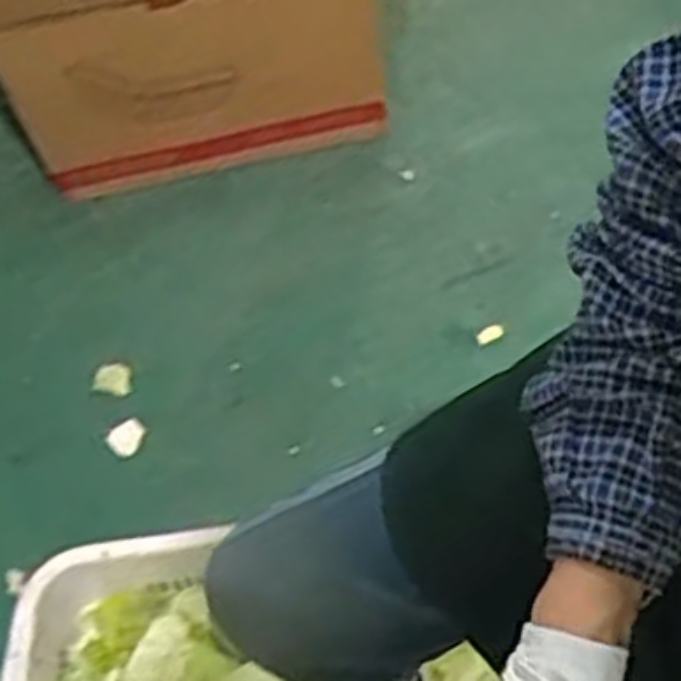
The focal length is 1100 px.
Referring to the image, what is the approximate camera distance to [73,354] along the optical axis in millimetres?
1711

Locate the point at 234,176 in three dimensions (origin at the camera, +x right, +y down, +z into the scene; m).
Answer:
(-0.168, -0.266, 1.840)

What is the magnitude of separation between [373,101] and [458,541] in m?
1.235

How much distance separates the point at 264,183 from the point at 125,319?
1.043ft

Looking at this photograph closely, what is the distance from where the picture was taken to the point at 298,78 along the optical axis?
1.722 m

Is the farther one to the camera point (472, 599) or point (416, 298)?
point (416, 298)

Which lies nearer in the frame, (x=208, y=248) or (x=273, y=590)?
(x=273, y=590)

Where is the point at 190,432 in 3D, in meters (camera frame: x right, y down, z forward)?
(-0.213, 0.134, 1.620)

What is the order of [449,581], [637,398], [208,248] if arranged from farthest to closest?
[208,248]
[449,581]
[637,398]

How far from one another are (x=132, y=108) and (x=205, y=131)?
0.385 feet

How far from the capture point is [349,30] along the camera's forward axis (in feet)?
5.511

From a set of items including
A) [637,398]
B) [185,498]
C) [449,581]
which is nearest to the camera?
[637,398]

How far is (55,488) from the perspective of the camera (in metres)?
1.588

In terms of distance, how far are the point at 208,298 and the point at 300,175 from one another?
25.9 cm

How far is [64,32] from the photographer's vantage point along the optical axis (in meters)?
1.592

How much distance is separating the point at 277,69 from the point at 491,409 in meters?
1.115

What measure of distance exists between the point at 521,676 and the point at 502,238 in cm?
132.3

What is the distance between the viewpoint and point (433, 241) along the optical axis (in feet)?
5.669

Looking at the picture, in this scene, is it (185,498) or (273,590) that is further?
(185,498)

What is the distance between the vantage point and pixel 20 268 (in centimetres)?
180.7

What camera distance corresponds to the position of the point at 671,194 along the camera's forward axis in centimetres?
43.7

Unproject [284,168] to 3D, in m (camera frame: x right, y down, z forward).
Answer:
(-0.088, -0.281, 1.830)

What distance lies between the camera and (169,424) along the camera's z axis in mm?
1628
